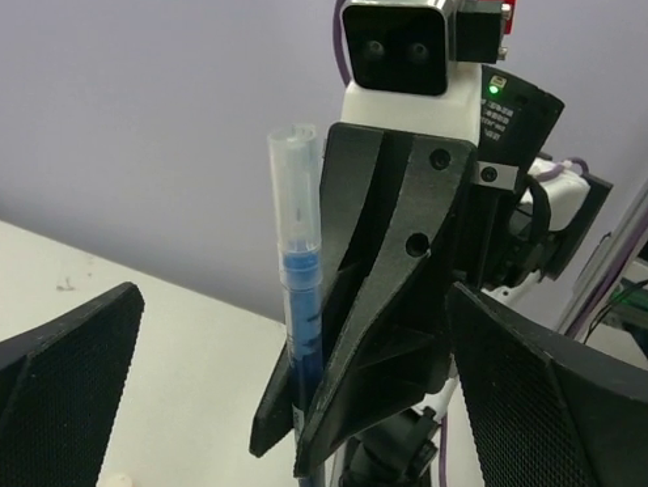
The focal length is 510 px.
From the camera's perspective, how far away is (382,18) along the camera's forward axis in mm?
188

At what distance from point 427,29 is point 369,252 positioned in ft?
0.277

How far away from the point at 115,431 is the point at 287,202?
0.560 m

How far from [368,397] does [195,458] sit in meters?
0.465

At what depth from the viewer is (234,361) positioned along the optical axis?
0.731m

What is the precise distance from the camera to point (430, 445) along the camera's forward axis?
540 mm

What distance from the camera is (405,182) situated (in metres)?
0.188

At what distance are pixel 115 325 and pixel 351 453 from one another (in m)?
0.527

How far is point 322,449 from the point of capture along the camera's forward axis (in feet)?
0.499

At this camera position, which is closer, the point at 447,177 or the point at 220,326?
the point at 447,177

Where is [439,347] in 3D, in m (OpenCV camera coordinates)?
(0.045, 0.040, 0.199)

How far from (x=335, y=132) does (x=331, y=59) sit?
1.739ft

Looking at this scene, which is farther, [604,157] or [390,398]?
[604,157]

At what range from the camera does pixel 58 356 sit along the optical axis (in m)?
0.102

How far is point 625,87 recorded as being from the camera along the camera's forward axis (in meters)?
0.644

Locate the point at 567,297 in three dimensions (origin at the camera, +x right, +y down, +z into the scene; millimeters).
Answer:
(367, 82, 772)

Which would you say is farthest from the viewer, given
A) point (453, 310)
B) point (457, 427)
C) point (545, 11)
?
point (457, 427)

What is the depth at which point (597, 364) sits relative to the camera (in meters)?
0.088

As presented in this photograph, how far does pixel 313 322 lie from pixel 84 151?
795 millimetres

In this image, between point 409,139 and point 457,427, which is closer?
point 409,139

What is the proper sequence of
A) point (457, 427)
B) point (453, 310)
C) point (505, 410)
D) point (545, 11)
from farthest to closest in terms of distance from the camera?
point (457, 427)
point (545, 11)
point (453, 310)
point (505, 410)

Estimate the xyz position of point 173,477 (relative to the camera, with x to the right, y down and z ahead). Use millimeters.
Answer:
(-164, 254, 554)

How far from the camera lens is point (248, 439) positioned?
2.051ft
